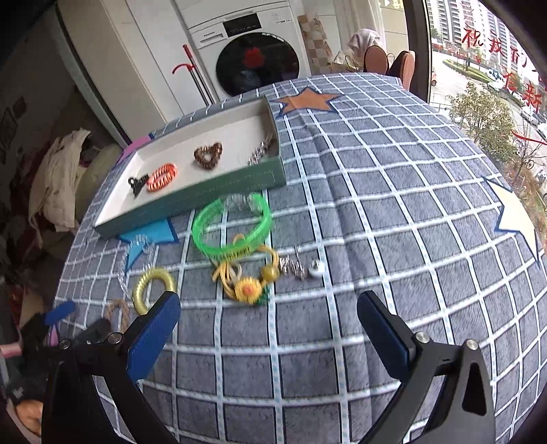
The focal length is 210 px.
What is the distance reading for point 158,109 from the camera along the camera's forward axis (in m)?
0.860

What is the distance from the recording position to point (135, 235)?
0.797 feet

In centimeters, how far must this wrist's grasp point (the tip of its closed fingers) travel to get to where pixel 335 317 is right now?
5.0

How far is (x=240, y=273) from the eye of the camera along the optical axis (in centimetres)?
16.4

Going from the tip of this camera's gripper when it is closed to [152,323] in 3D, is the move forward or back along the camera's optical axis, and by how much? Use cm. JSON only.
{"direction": "back", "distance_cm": 5.5}

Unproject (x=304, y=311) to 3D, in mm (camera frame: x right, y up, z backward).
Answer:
(26, -55, -140)

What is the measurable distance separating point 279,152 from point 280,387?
197 mm

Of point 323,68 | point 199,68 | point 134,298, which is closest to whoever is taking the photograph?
point 134,298

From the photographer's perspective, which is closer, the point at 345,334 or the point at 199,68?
the point at 345,334

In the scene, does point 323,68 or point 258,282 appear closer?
point 258,282

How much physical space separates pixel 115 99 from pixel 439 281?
1.350 m

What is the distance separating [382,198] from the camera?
17.3cm

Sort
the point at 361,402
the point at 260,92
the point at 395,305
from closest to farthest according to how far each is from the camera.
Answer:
the point at 361,402
the point at 395,305
the point at 260,92

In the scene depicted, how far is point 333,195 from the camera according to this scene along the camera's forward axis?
0.189 metres

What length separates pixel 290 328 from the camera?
135mm

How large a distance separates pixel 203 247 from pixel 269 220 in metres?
0.059

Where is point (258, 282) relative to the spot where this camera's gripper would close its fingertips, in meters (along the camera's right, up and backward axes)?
(-0.008, 0.001, -0.021)

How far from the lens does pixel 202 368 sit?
0.132 meters

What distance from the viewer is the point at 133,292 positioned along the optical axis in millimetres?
179

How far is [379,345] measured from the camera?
7.5 centimetres

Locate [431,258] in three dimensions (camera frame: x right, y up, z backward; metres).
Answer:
(0.131, -0.020, -0.130)

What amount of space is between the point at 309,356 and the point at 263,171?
6.43 inches

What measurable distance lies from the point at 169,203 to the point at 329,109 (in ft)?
0.933

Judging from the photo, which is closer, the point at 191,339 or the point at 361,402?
the point at 361,402

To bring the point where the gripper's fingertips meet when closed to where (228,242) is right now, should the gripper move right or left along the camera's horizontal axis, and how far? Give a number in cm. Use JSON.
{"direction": "left", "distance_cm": 3.8}

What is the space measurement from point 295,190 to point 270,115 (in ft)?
0.472

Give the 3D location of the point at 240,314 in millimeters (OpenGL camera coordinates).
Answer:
(-21, -61, -151)
